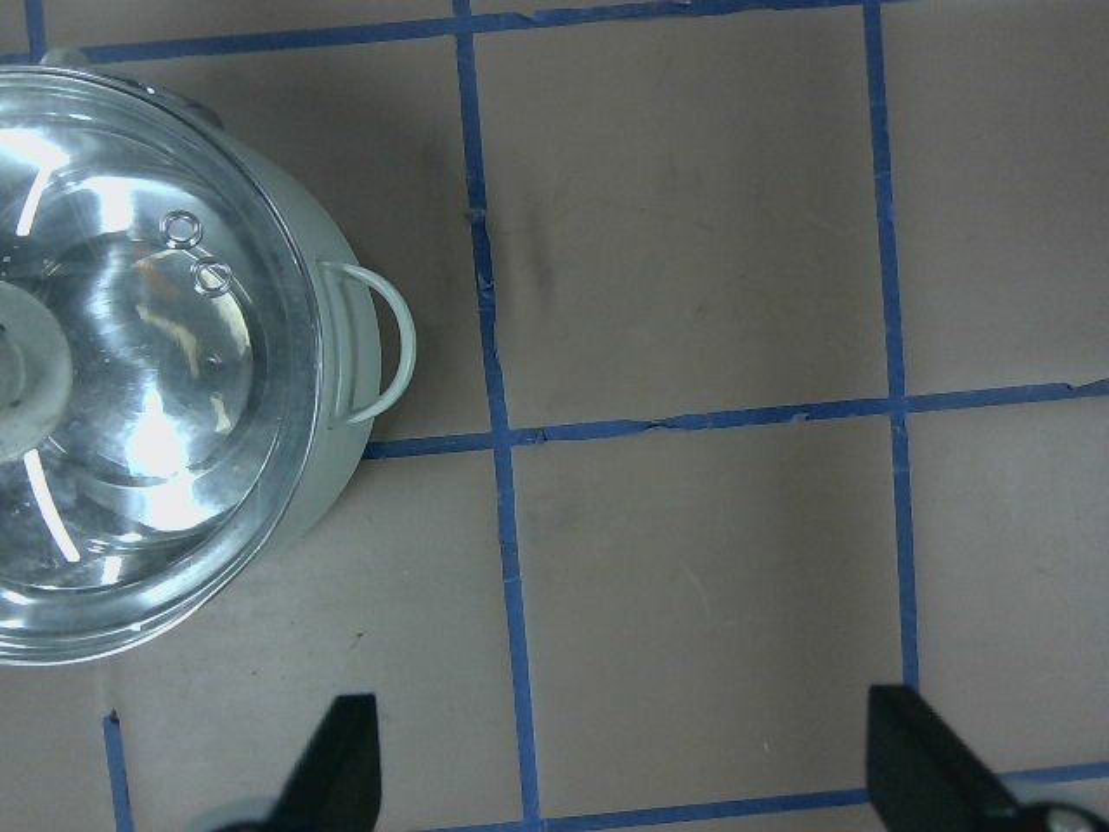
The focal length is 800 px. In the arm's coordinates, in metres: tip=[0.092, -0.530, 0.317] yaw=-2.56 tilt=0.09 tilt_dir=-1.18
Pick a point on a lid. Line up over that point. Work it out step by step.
Lid: pixel (160, 333)
Where the gripper would land: (572, 513)
Error right in the picture ≈ -0.209 m
Error up in the picture ≈ 0.103 m
Picture right, in the arm's axes = (cos(yaw), sin(yaw)) = (cos(-2.56), sin(-2.56)) = (-0.836, -0.549)
Picture up, in the arm's axes = (-sin(yaw), cos(yaw)) = (0.549, -0.836)
Move = error right * picture right + error up * picture up = -0.209 * (-0.836, -0.549) + 0.103 * (0.549, -0.836) = (0.231, 0.029) m
Target = tip + move = (0.092, -0.530) + (0.231, 0.029) = (0.323, -0.501) m
Length of the move = sqrt(0.231^2 + 0.029^2) = 0.233 m
Already lined up (within 0.02 m)? 0.233 >= 0.02, so no
